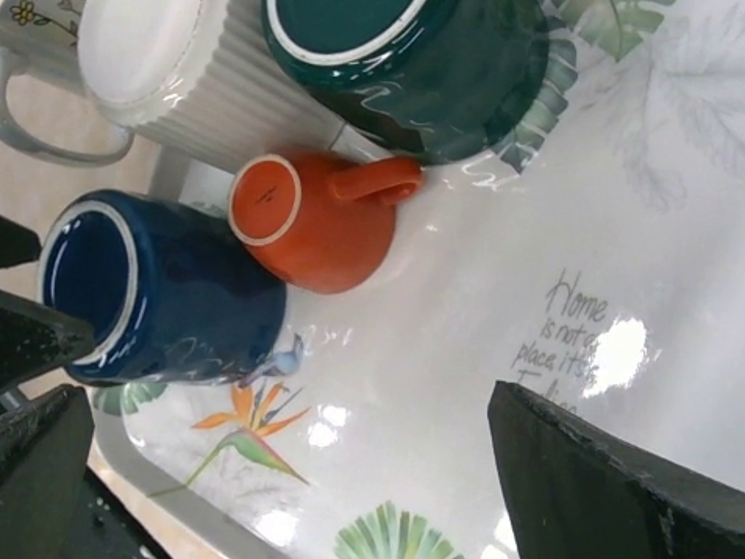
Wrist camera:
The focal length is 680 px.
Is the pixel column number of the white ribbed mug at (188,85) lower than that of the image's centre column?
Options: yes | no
yes
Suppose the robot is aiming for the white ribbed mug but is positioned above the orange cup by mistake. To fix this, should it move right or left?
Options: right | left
left
